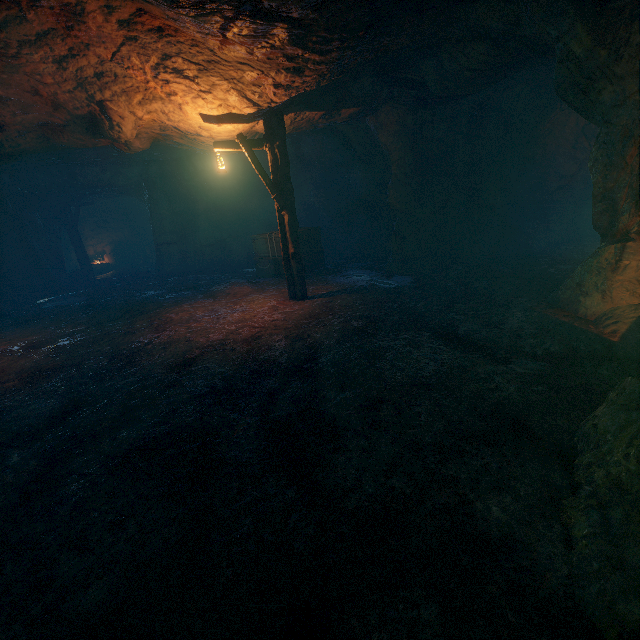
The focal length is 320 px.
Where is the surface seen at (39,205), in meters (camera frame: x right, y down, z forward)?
(-13.48, -5.50, 15.38)

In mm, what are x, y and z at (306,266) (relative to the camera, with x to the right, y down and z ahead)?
(-517, -2051, 12266)

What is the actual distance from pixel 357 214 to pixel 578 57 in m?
9.37

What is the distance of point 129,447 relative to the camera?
3.79m

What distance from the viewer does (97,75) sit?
238 inches

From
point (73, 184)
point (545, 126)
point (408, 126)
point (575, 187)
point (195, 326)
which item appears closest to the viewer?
point (195, 326)

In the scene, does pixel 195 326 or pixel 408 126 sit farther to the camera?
pixel 408 126

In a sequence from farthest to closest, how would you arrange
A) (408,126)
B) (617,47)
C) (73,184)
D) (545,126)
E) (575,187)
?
(73,184), (575,187), (545,126), (408,126), (617,47)

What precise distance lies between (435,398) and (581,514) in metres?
1.79

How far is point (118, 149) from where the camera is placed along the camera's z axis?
30.6ft

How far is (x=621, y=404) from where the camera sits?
2939mm

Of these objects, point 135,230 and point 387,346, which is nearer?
point 387,346

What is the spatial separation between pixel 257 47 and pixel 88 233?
75.3ft

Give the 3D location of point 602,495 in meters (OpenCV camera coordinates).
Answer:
(2.06, 1.28, 2.33)

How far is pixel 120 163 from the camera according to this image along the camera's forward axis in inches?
535

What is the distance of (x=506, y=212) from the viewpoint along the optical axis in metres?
11.2

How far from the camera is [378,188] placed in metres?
12.4

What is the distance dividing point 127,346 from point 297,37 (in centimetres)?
649

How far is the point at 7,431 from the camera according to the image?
4461mm

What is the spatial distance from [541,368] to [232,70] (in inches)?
276

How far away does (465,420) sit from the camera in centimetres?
360

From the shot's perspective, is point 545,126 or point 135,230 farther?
point 135,230

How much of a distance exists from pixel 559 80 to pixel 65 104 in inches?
378
